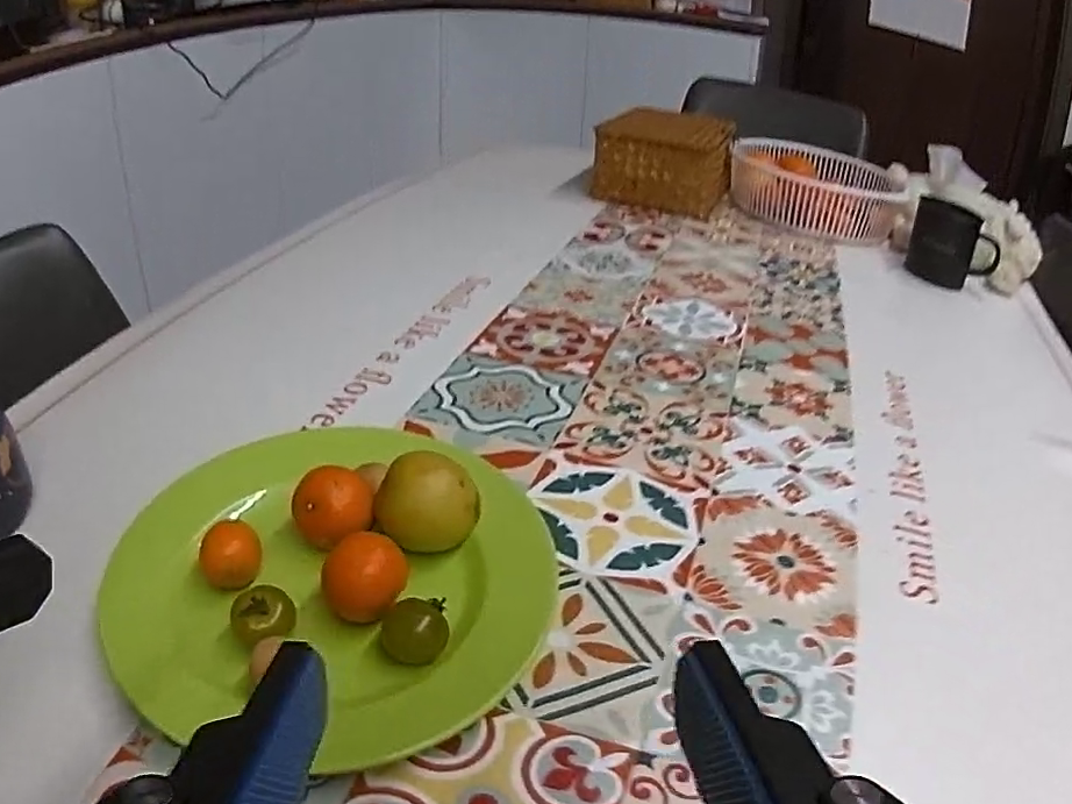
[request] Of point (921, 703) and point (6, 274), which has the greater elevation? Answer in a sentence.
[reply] Point (6, 274) is higher.
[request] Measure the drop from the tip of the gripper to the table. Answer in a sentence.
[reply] I'd estimate 0.149 metres.
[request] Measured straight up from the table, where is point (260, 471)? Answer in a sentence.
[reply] It's 0.017 metres up.
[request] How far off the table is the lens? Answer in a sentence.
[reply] It's 0.256 metres up.
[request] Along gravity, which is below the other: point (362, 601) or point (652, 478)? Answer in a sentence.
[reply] Point (652, 478) is lower.
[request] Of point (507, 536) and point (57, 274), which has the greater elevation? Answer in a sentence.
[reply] It's point (57, 274).
